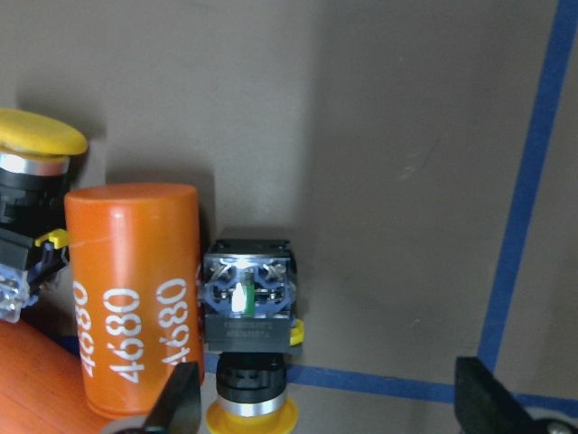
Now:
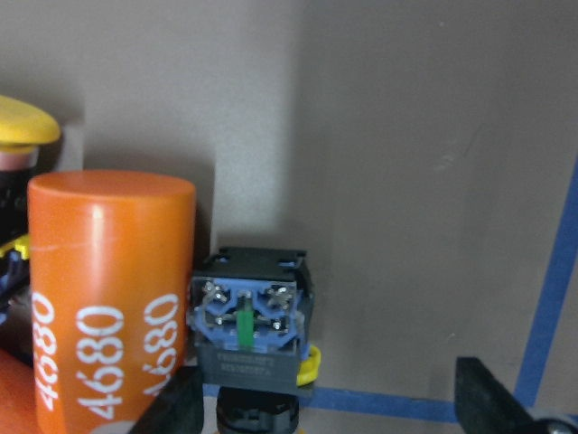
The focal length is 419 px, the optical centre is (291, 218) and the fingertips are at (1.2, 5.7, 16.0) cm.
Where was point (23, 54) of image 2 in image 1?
[56, 81]
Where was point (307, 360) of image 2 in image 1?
[295, 327]
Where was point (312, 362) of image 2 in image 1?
[298, 329]
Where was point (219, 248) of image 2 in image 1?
[219, 240]
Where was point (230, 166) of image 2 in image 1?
[227, 175]
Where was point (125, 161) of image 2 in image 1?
[140, 172]
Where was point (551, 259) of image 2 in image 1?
[500, 256]
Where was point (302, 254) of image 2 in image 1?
[288, 242]
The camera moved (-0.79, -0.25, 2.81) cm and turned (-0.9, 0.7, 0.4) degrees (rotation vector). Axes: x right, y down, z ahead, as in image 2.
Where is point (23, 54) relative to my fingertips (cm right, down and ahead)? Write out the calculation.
In image 1: (56, 81)
Lens distortion: small
With the camera's turn undone = (56, 81) rotated by (0.9, -0.7, -0.4) degrees = (47, 74)
Disparity in x = 47 − 23 = 24 px
Pixels from centre = 47 − 291 = -244 px
Depth = (focal length × move right − pixels from centre × move ahead) ÷ disparity = (419 × (-0.79) − (-244) × 2.81) ÷ 24 = (-331.01 − (-685.64)) ÷ 24 = 354.63 ÷ 24 = 14.8 cm
Right of the camera = (x − centre x) × depth ÷ focal length = (23 − 291) × 14.8 ÷ 419 = -9.5 cm
Down from the camera = (y − centre y) × depth ÷ focal length = (54 − 218) × 14.8 ÷ 419 = -5.8 cm
From the fingertips = (right, down, depth) − fingertips = (-9.5, -5.8, 14.8) − (1.2, 5.7, 16.0) = (-10.7, -11.5, -1.2) cm
If I closed now, would that point be between the fingertips? no
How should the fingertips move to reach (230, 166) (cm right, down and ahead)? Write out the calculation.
In image 1: (227, 175)
Lens distortion: small
With the camera's turn undone = (227, 175) rotated by (0.9, -0.7, -0.4) degrees = (221, 169)
Disparity in x = 221 − 230 = -9 px, too small to triangulate
Estimated depth ≈ 15.0 cm
Right of the camera = (x − centre x) × depth ÷ focal length = (230 − 291) × 15.0 ÷ 419 = -2.2 cm
Down from the camera = (y − centre y) × depth ÷ focal length = (166 − 218) × 15.0 ÷ 419 = -1.9 cm
From the fingertips = (right, down, depth) − fingertips = (-2.2, -1.9, 15.0) − (1.2, 5.7, 16.0) = (-3.4, -7.6, -1.0) cm
If I closed now, would that point be between the fingertips? no
